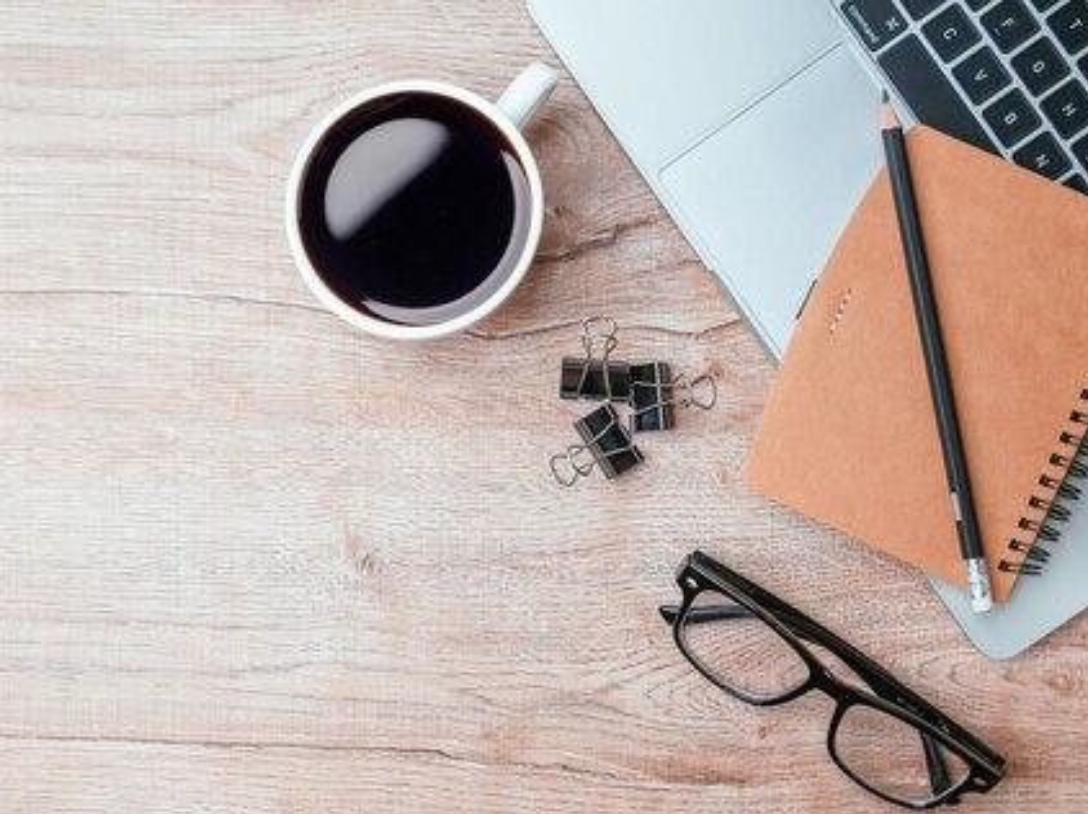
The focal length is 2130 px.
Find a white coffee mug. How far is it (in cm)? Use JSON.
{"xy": [506, 130], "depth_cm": 75.3}
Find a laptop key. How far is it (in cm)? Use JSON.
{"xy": [932, 91], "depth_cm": 75.8}
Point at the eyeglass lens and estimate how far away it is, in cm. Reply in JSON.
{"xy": [741, 647], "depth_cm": 80.2}
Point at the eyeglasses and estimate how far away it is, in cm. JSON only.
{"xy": [792, 671], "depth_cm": 80.2}
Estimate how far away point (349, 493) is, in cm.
80.1
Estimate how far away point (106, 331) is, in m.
0.803
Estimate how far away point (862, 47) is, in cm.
76.2
